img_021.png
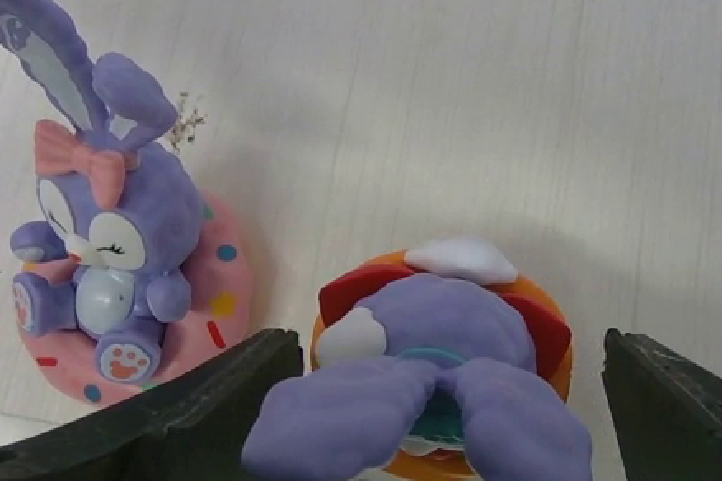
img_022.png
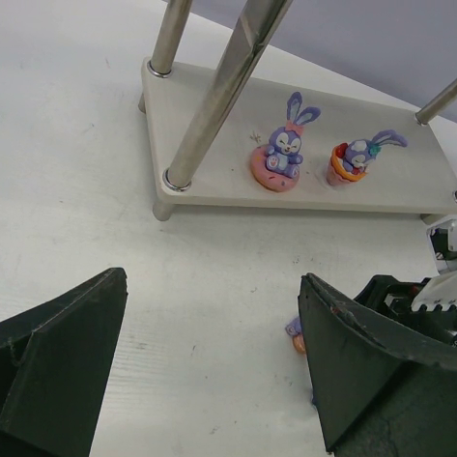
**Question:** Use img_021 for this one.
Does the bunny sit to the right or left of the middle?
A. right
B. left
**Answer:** B

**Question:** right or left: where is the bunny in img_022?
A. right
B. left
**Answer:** A

